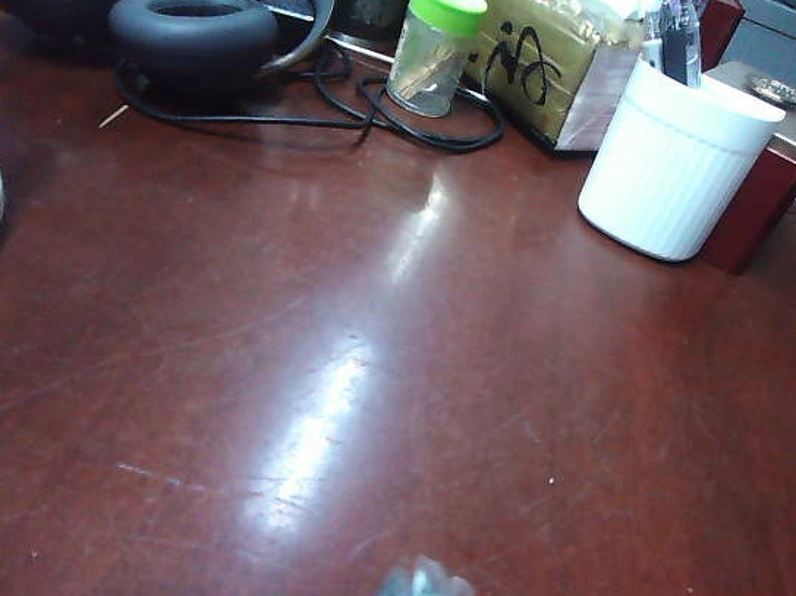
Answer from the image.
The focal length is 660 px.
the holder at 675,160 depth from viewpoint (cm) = 38.1
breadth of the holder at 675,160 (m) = 0.085
